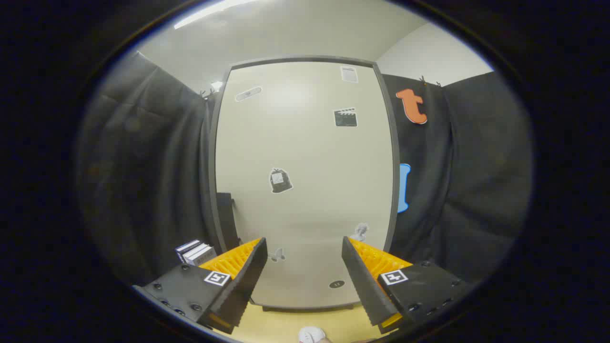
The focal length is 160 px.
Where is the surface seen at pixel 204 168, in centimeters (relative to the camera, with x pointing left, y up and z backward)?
(62.3, 6.3, -77.9)

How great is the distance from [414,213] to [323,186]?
2.113ft

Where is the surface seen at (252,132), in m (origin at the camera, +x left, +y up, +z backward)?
(0.099, 0.091, -0.250)

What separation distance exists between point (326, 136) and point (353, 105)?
0.280 feet

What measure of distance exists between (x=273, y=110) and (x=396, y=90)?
71.7cm

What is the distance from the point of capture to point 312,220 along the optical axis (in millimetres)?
258

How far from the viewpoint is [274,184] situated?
25.5 cm

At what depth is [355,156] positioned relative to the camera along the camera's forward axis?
0.25 m

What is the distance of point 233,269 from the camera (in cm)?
8.0

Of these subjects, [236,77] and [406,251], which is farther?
[406,251]

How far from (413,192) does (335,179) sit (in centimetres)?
59.0

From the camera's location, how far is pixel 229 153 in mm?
251

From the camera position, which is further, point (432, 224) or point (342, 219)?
point (432, 224)

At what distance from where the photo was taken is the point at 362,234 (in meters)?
0.26

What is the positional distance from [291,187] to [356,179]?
0.359ft

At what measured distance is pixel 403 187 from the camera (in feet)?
2.08

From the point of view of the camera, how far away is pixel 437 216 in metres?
0.60

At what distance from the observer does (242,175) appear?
0.25 meters

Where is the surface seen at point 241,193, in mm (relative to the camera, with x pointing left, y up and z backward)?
(117, -31, -255)

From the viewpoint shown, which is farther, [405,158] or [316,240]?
[405,158]

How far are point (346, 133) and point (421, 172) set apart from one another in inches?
23.19
